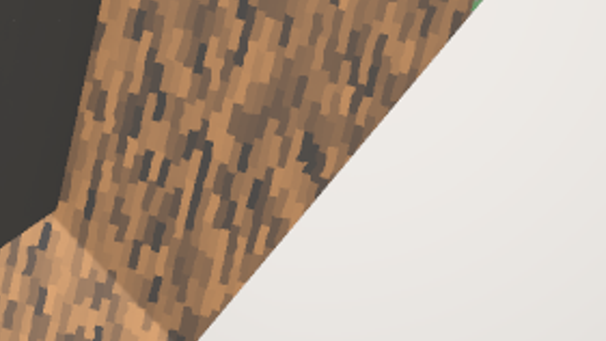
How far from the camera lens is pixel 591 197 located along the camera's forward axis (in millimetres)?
162

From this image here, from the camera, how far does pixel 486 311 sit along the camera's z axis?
167 millimetres

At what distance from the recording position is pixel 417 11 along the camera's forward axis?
0.93 m

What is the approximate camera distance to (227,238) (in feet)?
3.21

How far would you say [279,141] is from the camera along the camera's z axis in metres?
0.95
